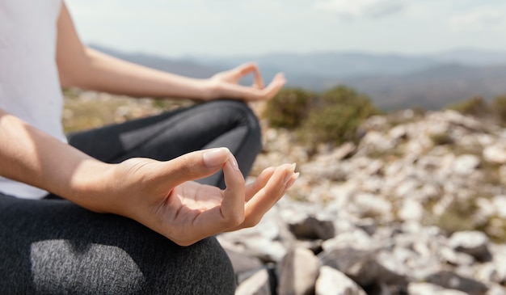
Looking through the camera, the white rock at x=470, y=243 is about 299.3 centimetres away.
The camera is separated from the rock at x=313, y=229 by 225.5 centimetres.
